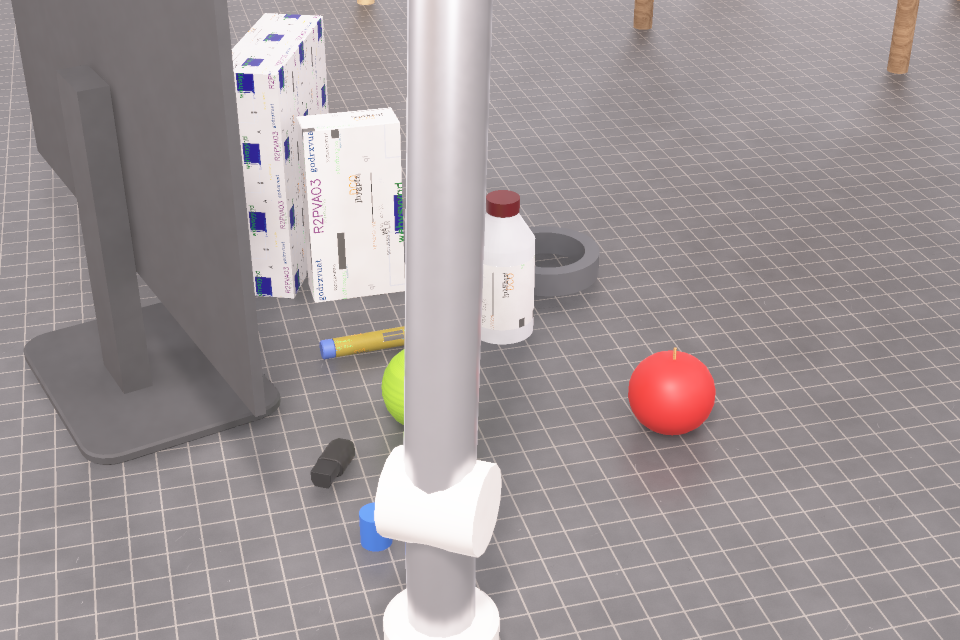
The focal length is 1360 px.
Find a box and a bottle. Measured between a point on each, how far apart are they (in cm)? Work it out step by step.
Box: at (352, 203), depth ~ 126.8 cm
Bottle: at (507, 271), depth ~ 120.6 cm
Difference in the image plane ~ 15.7 cm
Depth difference = 126.8 - 120.6 = 6.2 cm
Distance = sqrt(difference in the image plane**2 + depth difference**2) = sqrt(15.7**2 + 6.2**2) = 16.9 cm
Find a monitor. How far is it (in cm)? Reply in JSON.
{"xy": [147, 222], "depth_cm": 104.4}
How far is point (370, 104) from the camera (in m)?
1.76
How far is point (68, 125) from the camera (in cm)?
107.0
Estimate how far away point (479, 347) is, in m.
0.79
